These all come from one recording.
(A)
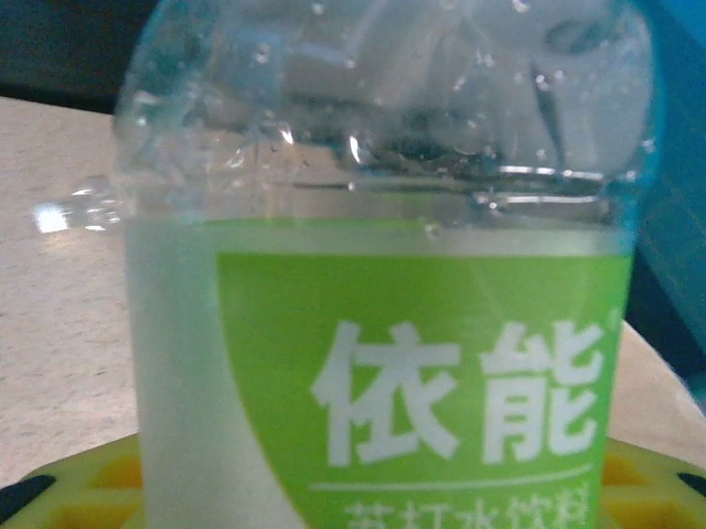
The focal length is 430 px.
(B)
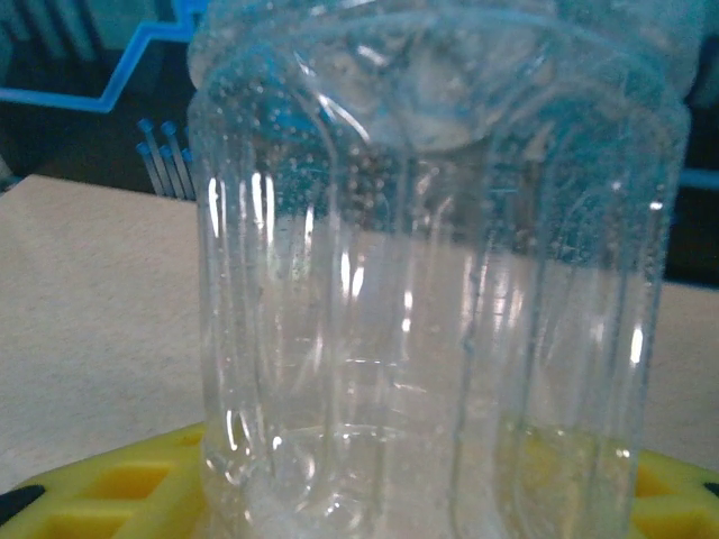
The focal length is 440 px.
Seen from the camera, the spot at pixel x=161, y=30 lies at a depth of 515 millimeters.
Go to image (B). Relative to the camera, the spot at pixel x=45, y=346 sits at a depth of 516 millimeters.
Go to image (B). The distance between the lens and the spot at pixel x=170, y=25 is 507 millimeters.
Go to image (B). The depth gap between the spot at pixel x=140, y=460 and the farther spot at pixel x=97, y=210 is 614 millimeters.
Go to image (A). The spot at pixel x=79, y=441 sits 368 millimeters from the camera.
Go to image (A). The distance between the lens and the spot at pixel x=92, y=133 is 531 millimeters.
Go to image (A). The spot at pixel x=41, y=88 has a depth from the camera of 519 millimeters.
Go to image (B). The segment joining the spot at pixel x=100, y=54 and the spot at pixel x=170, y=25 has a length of 120 millimeters.
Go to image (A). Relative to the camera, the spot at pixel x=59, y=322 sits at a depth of 408 millimeters.
